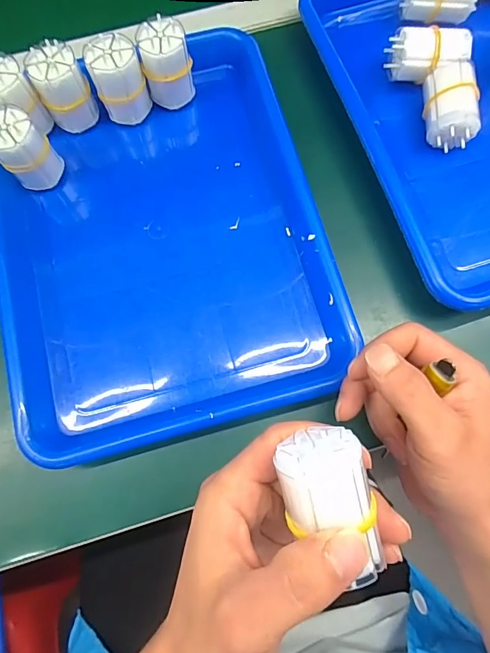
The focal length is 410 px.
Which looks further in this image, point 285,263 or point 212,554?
point 285,263

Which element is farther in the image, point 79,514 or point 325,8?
point 325,8

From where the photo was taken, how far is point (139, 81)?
1.106 ft

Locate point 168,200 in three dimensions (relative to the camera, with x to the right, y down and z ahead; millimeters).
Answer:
(-66, -107, 352)

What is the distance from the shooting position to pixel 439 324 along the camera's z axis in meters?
0.328

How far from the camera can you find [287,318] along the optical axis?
1.072 ft

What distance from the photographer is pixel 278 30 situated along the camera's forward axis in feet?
1.280

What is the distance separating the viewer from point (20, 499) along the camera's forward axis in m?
0.300

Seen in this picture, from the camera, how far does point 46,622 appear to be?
0.619 m

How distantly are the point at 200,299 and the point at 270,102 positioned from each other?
7.01 inches

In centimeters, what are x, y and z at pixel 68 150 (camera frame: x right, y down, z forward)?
(-16.5, -16.5, 38.5)

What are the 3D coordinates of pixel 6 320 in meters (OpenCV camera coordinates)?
(-0.173, -0.004, 0.300)

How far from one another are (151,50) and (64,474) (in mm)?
328

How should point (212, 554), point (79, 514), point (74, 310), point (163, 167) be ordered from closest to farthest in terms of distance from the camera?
1. point (212, 554)
2. point (79, 514)
3. point (74, 310)
4. point (163, 167)

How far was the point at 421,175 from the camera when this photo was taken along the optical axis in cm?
34.6

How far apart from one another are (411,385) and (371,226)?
176mm

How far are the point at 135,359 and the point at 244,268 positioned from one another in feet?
0.371

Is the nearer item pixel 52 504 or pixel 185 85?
pixel 52 504

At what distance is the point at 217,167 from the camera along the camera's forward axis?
0.360 m

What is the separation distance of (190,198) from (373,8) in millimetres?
266

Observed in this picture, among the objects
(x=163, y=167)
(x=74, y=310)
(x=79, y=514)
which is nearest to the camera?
(x=79, y=514)

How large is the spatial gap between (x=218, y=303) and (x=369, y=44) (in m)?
0.287

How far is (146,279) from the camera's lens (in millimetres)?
336
